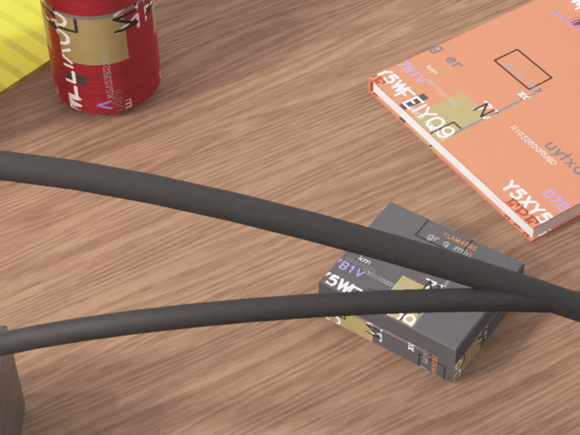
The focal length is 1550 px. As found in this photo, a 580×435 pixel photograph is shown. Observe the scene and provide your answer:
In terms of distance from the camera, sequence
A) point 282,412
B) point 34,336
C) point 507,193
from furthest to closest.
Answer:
point 507,193 > point 282,412 > point 34,336

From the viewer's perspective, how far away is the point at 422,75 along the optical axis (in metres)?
0.954

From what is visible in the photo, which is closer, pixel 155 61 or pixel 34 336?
pixel 34 336

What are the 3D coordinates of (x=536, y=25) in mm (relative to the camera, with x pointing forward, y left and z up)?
(985, -157, 123)

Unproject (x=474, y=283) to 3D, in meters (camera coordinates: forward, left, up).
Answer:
(0.640, -0.076, -0.027)

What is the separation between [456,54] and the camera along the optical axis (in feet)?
3.172

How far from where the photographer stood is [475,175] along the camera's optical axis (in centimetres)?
89.3

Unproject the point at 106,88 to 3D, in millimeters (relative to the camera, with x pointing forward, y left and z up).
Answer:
(929, 110, 77)

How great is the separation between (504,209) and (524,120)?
0.223 ft

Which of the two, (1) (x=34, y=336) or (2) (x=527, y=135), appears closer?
(1) (x=34, y=336)

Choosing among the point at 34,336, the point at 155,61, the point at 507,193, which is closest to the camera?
the point at 34,336

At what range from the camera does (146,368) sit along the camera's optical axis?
0.814 meters

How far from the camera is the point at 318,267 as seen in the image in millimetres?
860

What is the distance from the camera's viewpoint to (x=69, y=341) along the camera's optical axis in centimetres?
63.2

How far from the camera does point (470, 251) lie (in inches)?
32.62

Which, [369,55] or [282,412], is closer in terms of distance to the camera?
[282,412]

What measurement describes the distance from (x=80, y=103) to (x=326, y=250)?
0.186 meters

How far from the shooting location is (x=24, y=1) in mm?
1026

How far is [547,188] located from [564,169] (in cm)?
2.0

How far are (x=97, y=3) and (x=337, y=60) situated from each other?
0.569 ft

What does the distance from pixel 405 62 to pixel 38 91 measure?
0.756 ft

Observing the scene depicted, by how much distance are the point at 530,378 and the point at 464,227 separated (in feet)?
0.366

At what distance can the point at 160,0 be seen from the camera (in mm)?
1028
